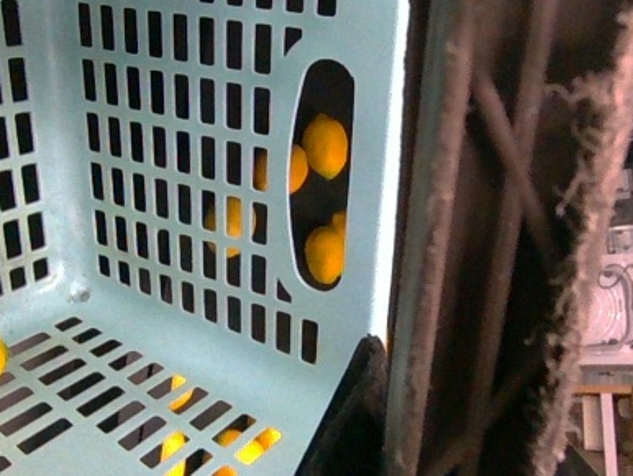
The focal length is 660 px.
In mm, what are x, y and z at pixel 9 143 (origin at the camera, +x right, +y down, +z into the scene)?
(-150, -46, 326)

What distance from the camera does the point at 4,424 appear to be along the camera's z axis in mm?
299

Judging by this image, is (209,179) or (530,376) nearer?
(530,376)

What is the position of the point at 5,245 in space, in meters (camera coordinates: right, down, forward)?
(-0.157, 0.003, 0.338)

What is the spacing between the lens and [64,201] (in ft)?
1.160

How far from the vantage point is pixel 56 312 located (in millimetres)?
364

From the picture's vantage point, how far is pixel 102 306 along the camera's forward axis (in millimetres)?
370

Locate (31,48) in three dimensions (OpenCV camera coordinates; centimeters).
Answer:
(-13.7, -9.2, 32.0)

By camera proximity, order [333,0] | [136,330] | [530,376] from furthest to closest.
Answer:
[136,330]
[333,0]
[530,376]

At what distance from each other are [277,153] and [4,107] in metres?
0.143

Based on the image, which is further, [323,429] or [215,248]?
[215,248]

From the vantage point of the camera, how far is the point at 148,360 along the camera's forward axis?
34.1cm

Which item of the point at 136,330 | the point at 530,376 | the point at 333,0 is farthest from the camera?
the point at 136,330

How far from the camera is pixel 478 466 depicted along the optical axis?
2.56 inches

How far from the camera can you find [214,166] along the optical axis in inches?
12.12

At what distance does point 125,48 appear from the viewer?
1.022 feet

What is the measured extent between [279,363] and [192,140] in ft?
0.363

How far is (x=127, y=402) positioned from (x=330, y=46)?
19.3 centimetres

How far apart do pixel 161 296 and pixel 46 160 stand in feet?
0.299

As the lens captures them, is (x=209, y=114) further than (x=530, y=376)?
Yes

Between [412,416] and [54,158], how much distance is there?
0.320 meters

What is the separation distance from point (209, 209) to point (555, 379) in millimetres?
269

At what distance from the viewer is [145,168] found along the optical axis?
0.327 m
